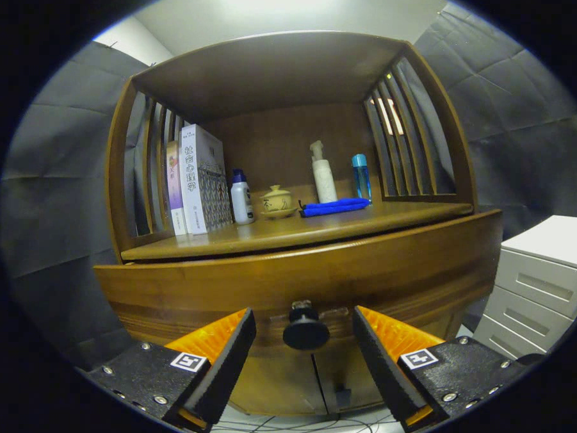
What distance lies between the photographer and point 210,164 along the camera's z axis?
0.42 meters

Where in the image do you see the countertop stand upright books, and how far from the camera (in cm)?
(196, 179), 35.4 cm

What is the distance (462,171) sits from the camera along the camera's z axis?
21.6 cm

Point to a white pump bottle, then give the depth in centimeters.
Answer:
(324, 175), 46.5 centimeters

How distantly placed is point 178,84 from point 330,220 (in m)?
0.43

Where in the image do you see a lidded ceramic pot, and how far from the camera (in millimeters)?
(277, 201), 438 millimeters

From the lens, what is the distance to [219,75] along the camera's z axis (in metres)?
0.32

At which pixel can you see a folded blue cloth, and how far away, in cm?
(335, 206), 39.8 cm

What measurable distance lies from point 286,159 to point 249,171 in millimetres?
106

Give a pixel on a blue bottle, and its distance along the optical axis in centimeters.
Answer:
(361, 175), 45.1 centimeters

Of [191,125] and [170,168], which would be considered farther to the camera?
[170,168]

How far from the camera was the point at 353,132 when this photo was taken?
0.53m

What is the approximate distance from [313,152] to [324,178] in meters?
0.09

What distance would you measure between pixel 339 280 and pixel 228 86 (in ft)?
1.56

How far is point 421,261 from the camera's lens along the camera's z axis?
0.535ft

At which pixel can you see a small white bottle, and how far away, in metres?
(241, 201), 0.430 metres

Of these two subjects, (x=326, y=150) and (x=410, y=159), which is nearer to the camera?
(x=410, y=159)

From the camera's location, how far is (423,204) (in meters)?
0.30

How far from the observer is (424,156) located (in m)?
0.31

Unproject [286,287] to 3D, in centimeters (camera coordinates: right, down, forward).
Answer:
(-0.2, 6.8, 16.7)

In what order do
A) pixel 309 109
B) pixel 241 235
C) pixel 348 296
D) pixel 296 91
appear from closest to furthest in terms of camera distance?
pixel 348 296, pixel 241 235, pixel 296 91, pixel 309 109

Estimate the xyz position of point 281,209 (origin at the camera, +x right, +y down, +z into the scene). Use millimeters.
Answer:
(-15, -18, 443)

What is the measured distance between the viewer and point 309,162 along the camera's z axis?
21.37 inches
